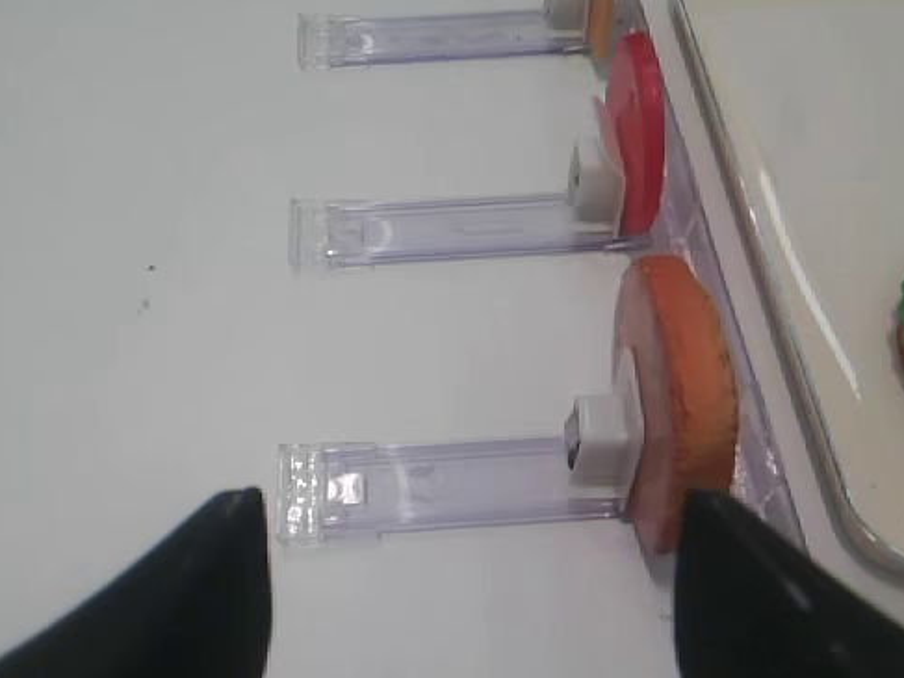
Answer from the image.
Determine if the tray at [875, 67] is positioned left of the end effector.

no

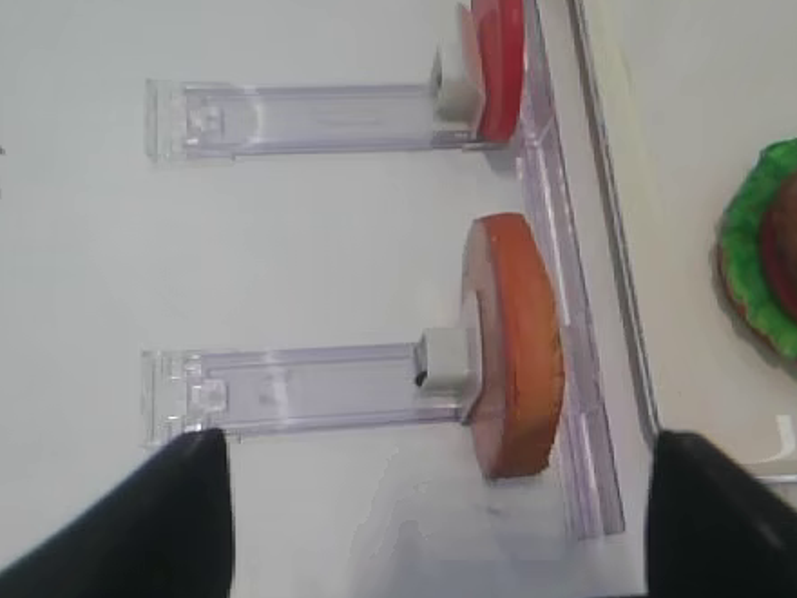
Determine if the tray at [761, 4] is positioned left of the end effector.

no

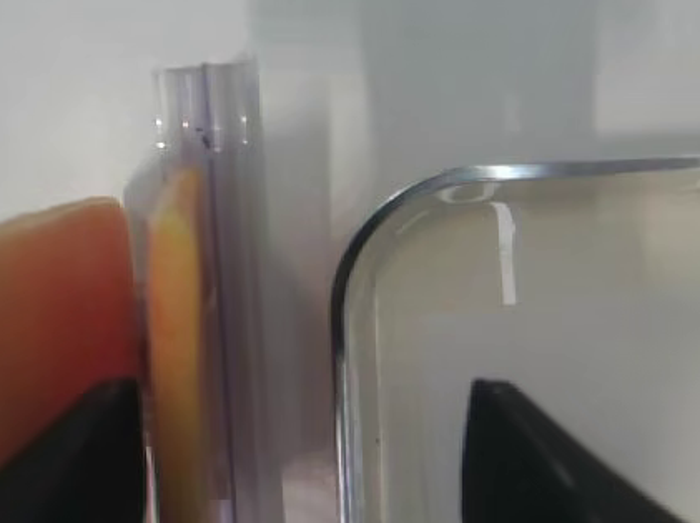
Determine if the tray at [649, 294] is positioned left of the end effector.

no

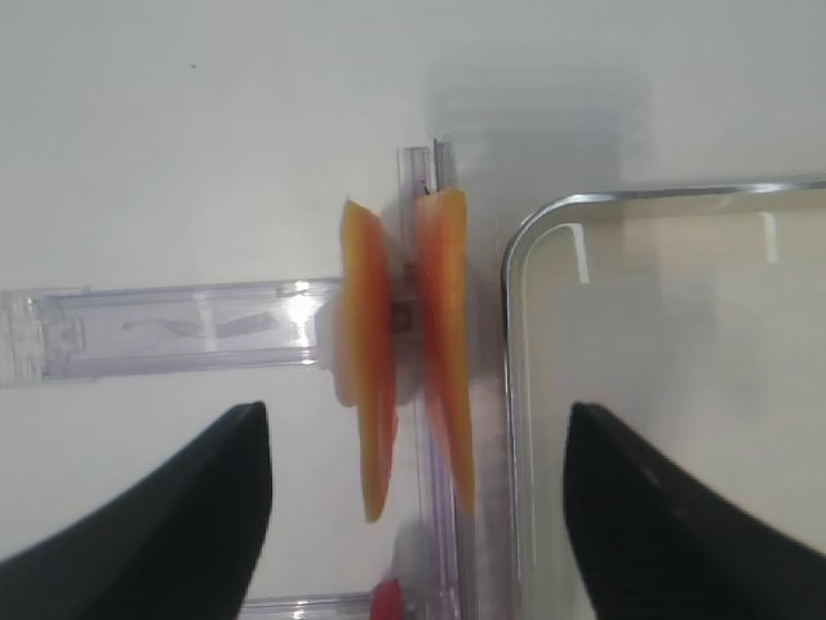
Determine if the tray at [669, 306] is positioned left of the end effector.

no

